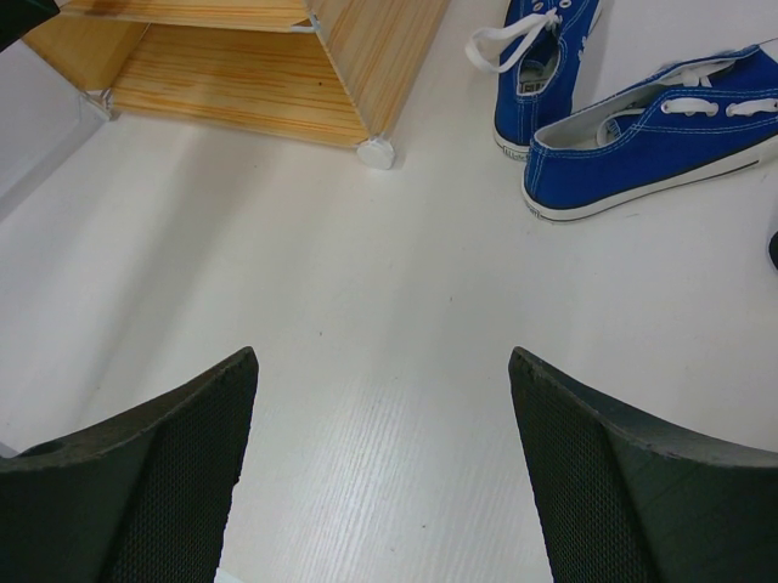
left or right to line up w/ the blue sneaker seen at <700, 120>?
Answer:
Right
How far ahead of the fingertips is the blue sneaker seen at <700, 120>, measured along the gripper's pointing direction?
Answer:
Around 24.2 cm
